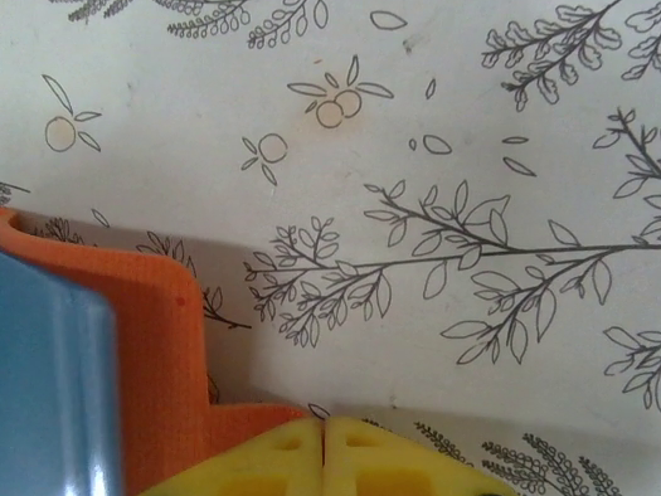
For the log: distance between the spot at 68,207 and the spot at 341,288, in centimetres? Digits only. 6.6
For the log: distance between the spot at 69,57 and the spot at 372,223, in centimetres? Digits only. 7.7
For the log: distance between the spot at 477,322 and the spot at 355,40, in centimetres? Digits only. 5.5
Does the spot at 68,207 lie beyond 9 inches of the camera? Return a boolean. False
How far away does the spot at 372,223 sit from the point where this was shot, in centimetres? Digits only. 9.1
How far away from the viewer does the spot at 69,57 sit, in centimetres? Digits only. 10.6
